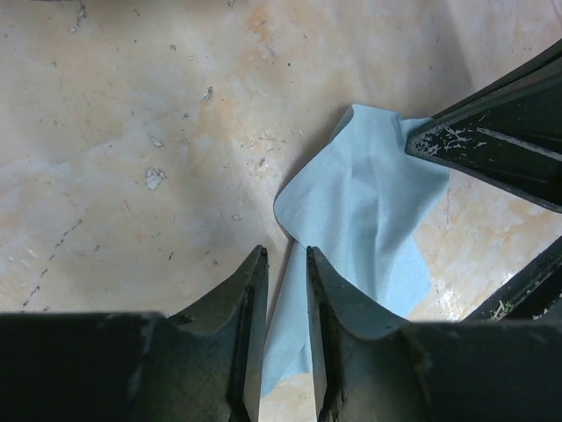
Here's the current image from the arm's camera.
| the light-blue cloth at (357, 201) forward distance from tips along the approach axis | 3.7 cm |
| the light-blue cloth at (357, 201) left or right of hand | right |
